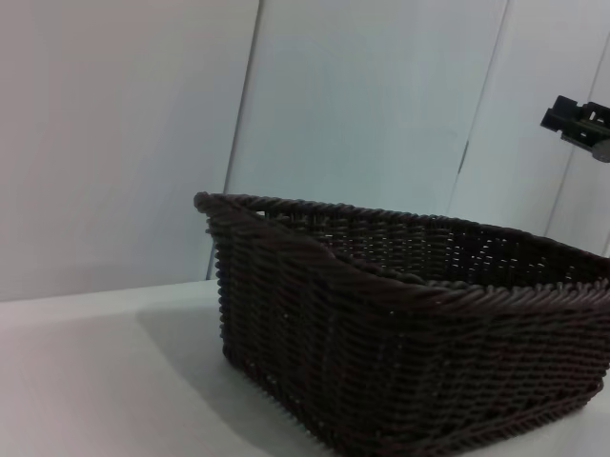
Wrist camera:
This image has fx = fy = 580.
* **estimated 3D distance, the point at (297, 296) to the point at (603, 180):** 97.7 cm
* **estimated 3D distance, the point at (411, 192) to the point at (226, 132):** 29.9 cm
* **estimated 3D distance, the point at (111, 361) to the point at (568, 338):** 32.3 cm
